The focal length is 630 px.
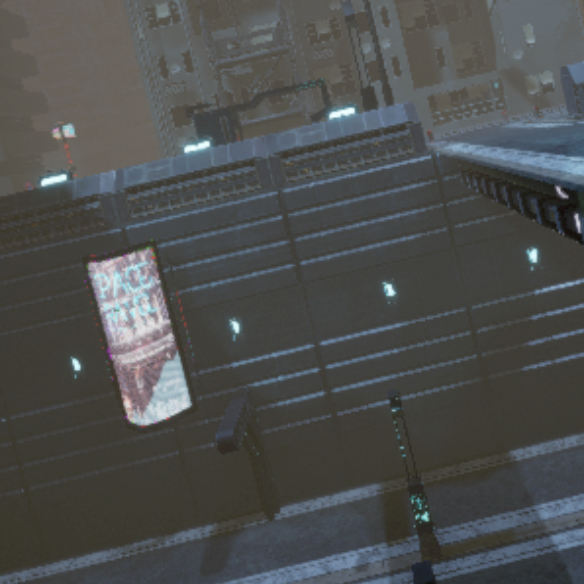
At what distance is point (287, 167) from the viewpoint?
77.3ft

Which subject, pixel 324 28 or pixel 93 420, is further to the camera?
pixel 324 28

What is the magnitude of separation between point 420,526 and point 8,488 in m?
15.9

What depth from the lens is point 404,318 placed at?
24718mm

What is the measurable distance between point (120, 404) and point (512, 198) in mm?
16842

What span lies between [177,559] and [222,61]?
2326cm

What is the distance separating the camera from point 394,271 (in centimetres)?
2406

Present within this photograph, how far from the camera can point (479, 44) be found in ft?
126

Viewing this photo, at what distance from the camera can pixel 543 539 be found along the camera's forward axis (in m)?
20.4

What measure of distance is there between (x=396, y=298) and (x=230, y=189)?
765 centimetres

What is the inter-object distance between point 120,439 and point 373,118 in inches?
616

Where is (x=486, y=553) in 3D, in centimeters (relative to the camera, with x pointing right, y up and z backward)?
(614, -778, -2072)

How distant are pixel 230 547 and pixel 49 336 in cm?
1016

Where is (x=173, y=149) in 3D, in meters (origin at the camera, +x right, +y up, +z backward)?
(-6.87, 8.60, -37.23)

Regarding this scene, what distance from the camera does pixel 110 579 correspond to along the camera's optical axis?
25820 mm

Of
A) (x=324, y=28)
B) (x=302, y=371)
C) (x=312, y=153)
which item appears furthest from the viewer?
(x=324, y=28)

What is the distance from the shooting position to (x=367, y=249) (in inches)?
935

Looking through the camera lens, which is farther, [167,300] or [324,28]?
[324,28]

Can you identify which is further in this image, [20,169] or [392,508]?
[20,169]

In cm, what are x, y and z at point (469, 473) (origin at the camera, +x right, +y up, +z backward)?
(683, -656, -2485)

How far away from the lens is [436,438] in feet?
84.0

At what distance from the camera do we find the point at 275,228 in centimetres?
2383

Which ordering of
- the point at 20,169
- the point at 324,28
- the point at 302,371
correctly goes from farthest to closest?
the point at 20,169 → the point at 324,28 → the point at 302,371
